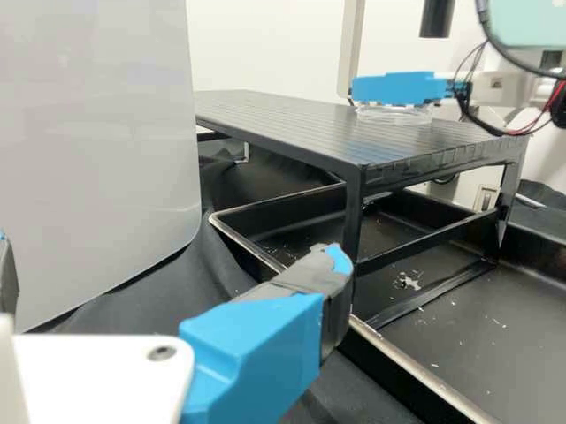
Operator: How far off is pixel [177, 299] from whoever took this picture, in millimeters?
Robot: approx. 370 mm
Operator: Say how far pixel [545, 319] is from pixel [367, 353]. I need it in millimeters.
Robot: approx. 197 mm
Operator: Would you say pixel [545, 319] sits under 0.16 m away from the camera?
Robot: no
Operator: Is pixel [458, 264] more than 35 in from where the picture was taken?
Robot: no
